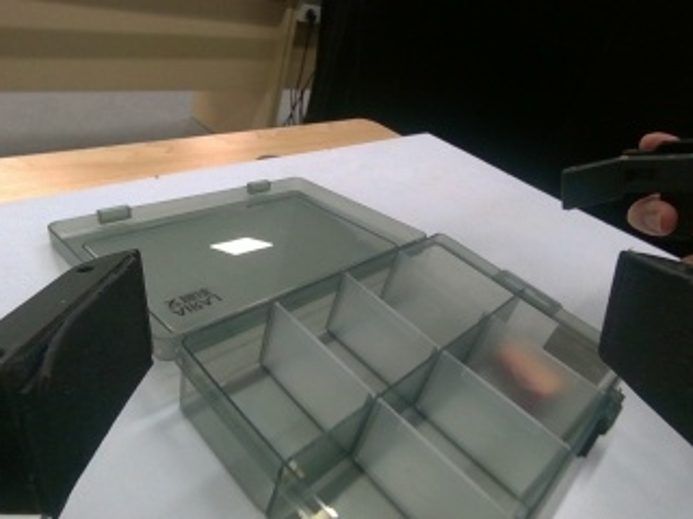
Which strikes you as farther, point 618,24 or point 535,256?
point 618,24

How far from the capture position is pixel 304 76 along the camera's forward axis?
1.86 metres

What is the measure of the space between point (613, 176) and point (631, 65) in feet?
2.77

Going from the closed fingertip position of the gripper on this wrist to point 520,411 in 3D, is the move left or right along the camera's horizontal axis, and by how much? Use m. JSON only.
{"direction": "right", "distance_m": 0.068}

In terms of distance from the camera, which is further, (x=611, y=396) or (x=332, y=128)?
(x=332, y=128)

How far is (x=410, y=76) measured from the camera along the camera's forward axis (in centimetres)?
130.2

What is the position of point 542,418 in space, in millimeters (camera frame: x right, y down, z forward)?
(99, 80, 241)

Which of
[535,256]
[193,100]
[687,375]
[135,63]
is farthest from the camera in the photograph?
[193,100]

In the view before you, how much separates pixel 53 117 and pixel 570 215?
2046 mm

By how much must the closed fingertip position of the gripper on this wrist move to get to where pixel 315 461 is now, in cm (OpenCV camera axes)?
(-1.6, 7.3, 6.2)

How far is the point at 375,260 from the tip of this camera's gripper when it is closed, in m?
0.16

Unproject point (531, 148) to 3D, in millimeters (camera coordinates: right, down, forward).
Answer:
(426, -258, 1106)

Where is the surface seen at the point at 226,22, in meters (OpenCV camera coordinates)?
(-0.405, -0.797, 1.555)

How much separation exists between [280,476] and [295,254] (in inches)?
7.35

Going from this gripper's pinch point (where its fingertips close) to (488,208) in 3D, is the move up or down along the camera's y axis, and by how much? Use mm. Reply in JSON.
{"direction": "up", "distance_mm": 53}

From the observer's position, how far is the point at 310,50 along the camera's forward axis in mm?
1819

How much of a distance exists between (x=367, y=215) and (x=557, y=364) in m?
0.19

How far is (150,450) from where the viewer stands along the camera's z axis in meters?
0.18

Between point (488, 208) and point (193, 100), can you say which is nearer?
point (488, 208)

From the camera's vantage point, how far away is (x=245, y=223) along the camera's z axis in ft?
1.10

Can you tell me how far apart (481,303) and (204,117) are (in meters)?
2.17

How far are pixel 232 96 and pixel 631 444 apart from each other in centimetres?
200.5

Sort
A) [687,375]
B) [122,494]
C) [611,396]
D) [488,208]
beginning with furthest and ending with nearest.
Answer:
[488,208] > [611,396] > [122,494] > [687,375]

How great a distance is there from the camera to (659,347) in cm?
7.2

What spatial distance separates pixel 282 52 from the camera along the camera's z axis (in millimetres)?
1762

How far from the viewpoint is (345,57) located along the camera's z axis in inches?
57.33

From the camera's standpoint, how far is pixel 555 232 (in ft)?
1.55
